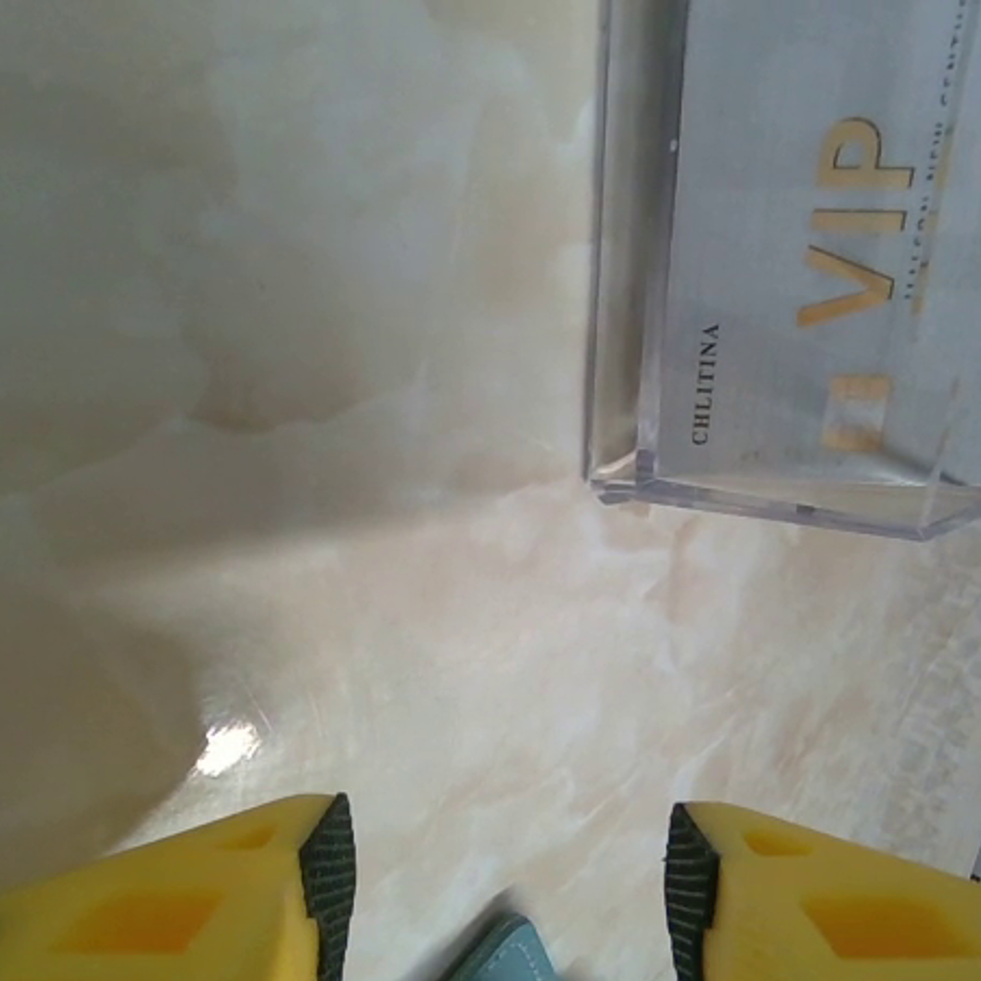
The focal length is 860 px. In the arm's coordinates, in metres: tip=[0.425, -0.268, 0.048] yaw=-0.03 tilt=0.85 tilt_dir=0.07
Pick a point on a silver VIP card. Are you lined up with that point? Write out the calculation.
Silver VIP card: pixel (893, 163)
Going straight down, the gripper lands at: (343, 733)
Offset right in the picture ≈ 0.066 m
Offset up in the picture ≈ 0.070 m
Picture right, in the arm's axes = (cos(yaw), sin(yaw)) = (cos(-0.03), sin(-0.03)) = (1.000, -0.030)
Picture up, in the arm's axes = (-sin(yaw), cos(yaw)) = (0.030, 1.000)
Move = offset right × picture right + offset up × picture up = 0.066 × (1.000, -0.030) + 0.070 × (0.030, 1.000) = (0.068, 0.068) m
New position = tip + move = (0.425, -0.268) + (0.068, 0.068) = (0.493, -0.200) m
Length of the move = √(0.068² + 0.068²) = 0.096 m
Lined up (within 0.02 m)? 0.096 ≥ 0.02, so no
